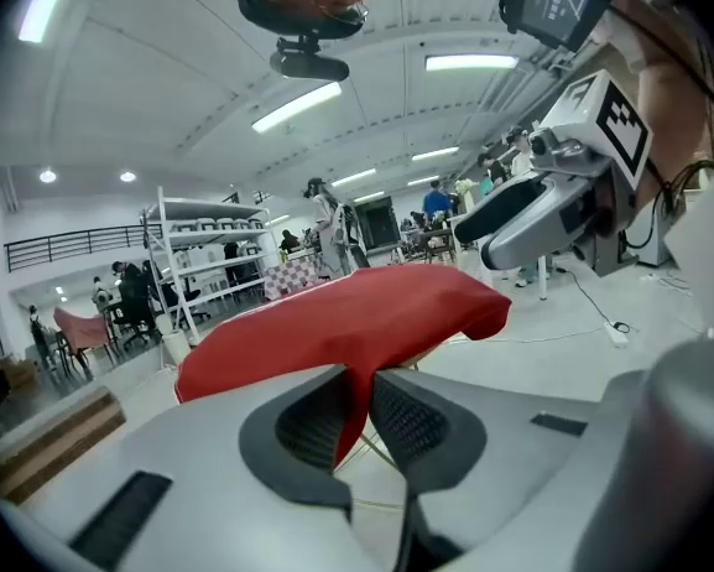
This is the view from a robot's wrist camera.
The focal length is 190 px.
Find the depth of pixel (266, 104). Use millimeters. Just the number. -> 1633
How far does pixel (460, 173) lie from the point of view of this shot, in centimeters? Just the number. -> 473.9
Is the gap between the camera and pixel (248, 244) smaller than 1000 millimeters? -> no
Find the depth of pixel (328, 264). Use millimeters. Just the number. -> 1999
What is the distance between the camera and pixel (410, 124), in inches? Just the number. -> 104.5
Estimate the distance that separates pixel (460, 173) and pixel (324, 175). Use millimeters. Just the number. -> 4172
